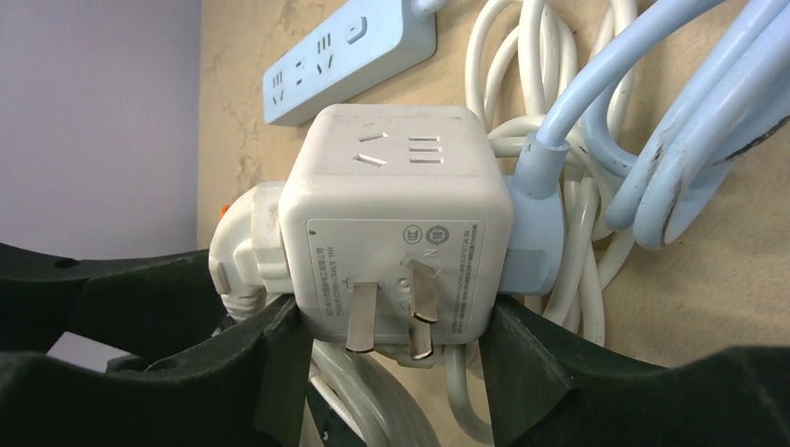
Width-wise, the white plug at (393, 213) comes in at 2.8in.
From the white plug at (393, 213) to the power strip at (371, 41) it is 6.3in.
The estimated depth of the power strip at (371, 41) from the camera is 8.6in.
